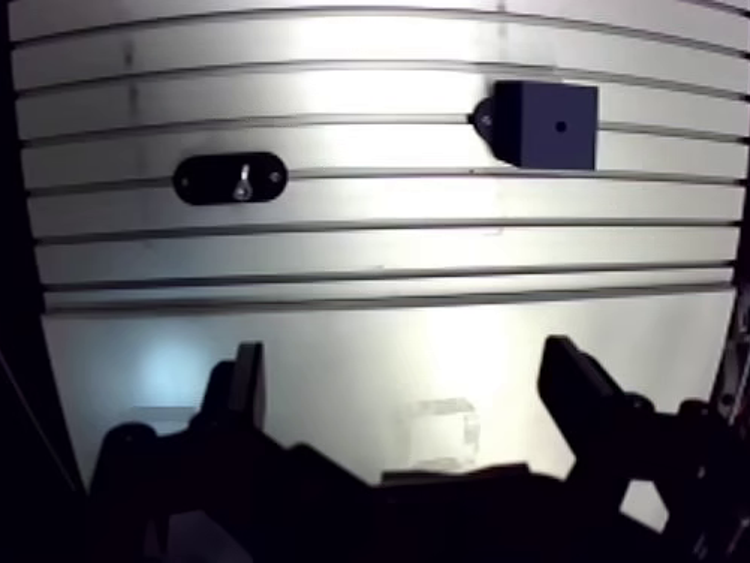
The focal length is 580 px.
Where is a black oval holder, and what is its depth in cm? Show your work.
Pixel: (231, 180)
Edges: (173, 182), (286, 174)
Apparent size = √((286 − 173)² + (182 − 174)²) = 113 px
True size ≈ 10.4 cm
Distance = focal length × true size ÷ apparent size = 580 × 10.4 ÷ 113 = 53.4 cm
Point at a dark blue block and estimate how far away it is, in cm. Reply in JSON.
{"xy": [547, 125], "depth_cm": 43.6}
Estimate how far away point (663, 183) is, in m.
0.521
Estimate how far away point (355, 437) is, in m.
0.607
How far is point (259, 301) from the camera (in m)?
0.562
